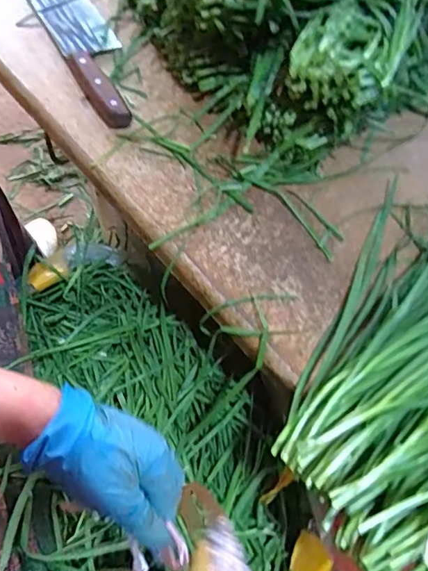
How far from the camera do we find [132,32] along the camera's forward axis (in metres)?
0.631

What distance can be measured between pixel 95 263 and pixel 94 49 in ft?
0.898

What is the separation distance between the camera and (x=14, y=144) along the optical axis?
1.026 metres

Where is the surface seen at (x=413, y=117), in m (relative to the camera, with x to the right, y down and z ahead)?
(0.240, -0.204, 0.623)

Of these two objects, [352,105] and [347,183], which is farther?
[347,183]

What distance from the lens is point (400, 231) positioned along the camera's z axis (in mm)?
552

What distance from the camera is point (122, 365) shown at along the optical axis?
59.8cm

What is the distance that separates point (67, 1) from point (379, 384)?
61.1 centimetres

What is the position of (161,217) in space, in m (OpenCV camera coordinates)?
(-0.058, -0.074, 0.524)

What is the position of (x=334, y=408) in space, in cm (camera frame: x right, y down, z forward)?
(10.1, 10.5, 42.3)

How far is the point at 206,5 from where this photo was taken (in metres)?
0.476

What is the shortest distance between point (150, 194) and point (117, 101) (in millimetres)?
120

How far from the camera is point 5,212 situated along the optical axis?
584mm

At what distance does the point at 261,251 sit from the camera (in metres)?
0.524

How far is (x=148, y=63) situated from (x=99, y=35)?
0.074 metres

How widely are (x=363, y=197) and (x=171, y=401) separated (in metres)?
0.319

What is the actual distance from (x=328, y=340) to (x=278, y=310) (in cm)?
5.6

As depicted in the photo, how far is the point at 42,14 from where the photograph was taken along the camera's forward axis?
0.615 m

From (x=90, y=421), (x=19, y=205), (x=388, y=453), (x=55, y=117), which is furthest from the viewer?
(x=19, y=205)

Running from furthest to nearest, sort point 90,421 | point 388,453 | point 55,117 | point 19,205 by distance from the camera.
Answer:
point 19,205 → point 55,117 → point 388,453 → point 90,421

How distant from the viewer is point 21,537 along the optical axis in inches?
17.72

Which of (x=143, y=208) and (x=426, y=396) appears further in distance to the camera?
(x=143, y=208)

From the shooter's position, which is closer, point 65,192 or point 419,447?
point 419,447
